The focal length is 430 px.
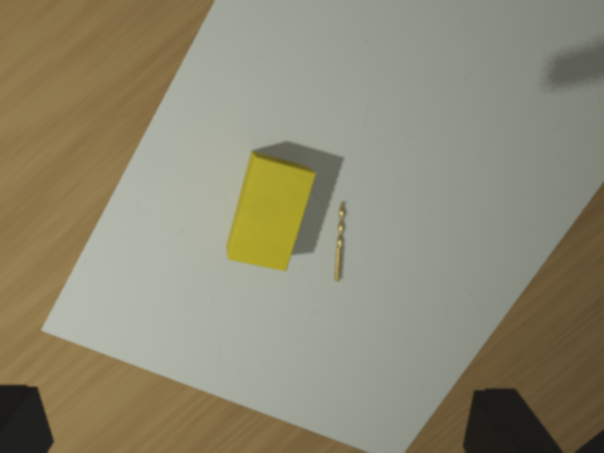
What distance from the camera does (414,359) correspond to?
0.471 meters

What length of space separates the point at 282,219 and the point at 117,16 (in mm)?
199

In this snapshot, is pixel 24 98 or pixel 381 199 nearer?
pixel 24 98

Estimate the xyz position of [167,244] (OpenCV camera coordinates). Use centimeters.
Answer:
(-11.9, 1.6, 37.8)

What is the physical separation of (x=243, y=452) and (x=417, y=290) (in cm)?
25.8

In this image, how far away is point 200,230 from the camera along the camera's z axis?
0.381m

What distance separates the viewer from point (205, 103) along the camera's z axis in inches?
13.79

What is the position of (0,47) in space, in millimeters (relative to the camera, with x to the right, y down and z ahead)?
(-222, -132, 312)

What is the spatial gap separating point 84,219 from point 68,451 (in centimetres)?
24.2

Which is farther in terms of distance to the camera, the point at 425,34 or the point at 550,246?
the point at 550,246

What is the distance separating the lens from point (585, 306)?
500 mm

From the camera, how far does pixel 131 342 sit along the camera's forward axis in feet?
1.309

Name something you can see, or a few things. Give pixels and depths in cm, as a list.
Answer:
- block [269, 212]: 34.9 cm

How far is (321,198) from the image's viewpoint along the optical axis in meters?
0.394

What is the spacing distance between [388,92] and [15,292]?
369mm

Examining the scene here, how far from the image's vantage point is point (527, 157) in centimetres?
42.5

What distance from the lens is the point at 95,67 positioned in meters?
0.328

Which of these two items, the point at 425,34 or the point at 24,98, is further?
the point at 425,34
